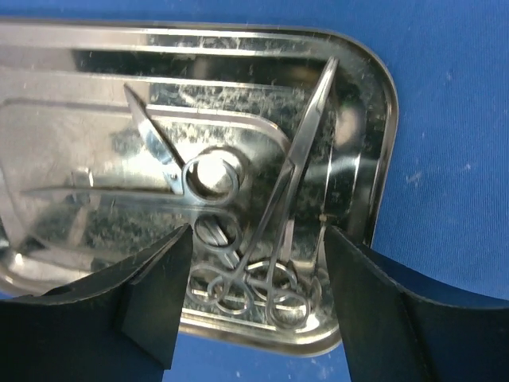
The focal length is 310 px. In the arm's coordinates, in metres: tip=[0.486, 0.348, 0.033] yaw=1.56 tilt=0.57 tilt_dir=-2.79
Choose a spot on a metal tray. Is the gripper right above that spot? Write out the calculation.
Metal tray: at (218, 85)
Spot straight below the gripper: (262, 224)
Offset right in the image ~ -0.020 m
Offset up in the image ~ 0.066 m
Image right, in the arm's axes = (cos(yaw), sin(yaw)) = (cos(1.56), sin(1.56)) = (0.011, 1.000)
Image up, in the arm's axes = (-sin(yaw), cos(yaw)) = (-1.000, 0.011)
Move = offset right * image right + offset up * image up = -0.020 * (0.011, 1.000) + 0.066 * (-1.000, 0.011) = (-0.066, -0.019) m
Goal = tip + move = (0.486, 0.348) + (-0.066, -0.019) = (0.420, 0.329) m
Length of the move = sqrt((-0.066)**2 + (-0.019)**2) = 0.069 m
Lined up (within 0.02 m)? 0.069 >= 0.02, so no
